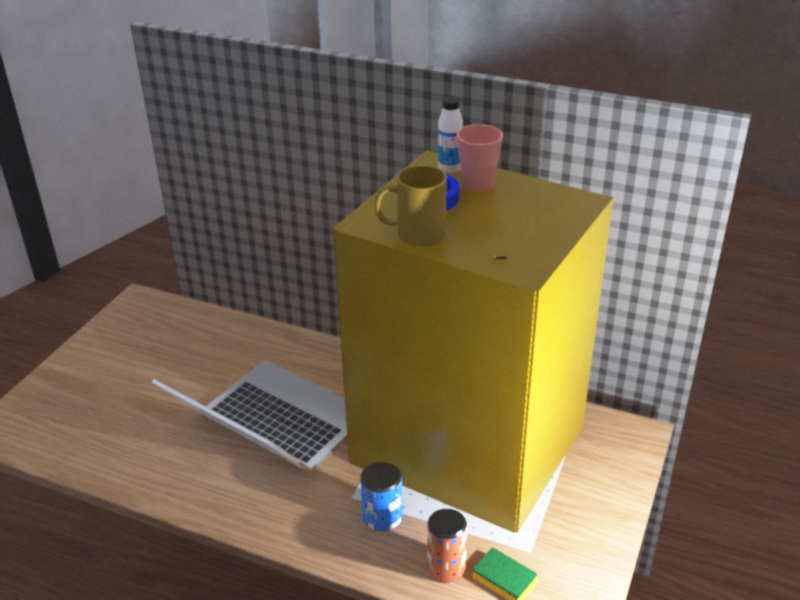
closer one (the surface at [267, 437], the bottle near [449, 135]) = bottle near [449, 135]
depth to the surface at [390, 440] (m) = 1.76
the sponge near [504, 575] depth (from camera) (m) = 1.61
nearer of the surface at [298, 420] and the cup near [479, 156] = cup near [479, 156]
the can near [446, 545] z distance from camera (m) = 1.57
